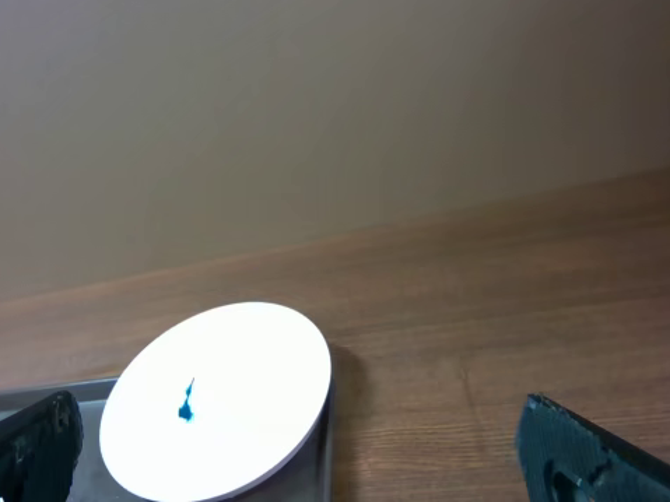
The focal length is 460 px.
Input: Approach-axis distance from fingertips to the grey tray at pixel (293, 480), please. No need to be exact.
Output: Roughly 13 cm.
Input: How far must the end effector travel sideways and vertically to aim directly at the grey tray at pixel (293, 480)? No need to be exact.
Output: 0 cm left / 19 cm down.
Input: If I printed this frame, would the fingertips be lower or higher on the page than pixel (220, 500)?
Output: Higher.
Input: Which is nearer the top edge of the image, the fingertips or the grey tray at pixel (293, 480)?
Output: The fingertips.
